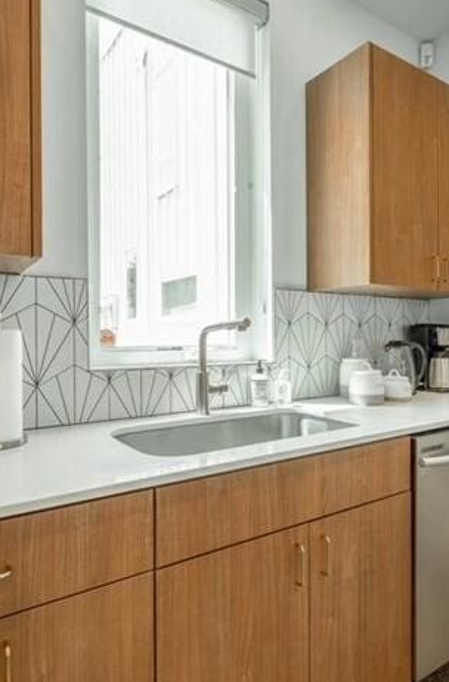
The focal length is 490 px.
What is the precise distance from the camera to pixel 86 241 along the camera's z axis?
161 cm

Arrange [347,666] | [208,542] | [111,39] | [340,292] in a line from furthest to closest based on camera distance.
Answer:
[340,292], [111,39], [347,666], [208,542]

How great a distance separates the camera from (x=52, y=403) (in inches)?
60.4

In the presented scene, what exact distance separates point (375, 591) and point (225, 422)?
2.28 feet

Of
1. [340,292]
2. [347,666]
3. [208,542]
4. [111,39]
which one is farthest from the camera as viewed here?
[340,292]

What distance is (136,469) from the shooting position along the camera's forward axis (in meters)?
1.03

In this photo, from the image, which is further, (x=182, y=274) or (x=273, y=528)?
(x=182, y=274)

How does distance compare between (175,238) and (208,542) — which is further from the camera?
(175,238)

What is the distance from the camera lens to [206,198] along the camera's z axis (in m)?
2.02

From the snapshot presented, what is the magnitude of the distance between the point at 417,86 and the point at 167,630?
2.07 m

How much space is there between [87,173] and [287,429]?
1118 mm

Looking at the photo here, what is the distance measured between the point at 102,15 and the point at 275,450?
5.02 feet

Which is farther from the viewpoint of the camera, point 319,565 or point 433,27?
point 433,27

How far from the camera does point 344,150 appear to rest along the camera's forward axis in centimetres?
192

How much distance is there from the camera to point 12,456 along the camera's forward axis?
1179mm

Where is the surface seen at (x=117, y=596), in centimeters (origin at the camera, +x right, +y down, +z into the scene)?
(-20, 48, 96)

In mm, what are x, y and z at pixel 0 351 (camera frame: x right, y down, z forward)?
(-533, 24, 1221)

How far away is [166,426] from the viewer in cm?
160

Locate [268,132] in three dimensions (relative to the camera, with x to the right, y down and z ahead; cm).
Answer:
(18, -87, 203)

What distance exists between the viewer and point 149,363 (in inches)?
69.7

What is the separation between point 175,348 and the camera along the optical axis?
188 centimetres

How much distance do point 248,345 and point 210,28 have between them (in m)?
1.25

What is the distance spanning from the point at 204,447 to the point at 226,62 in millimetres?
1500
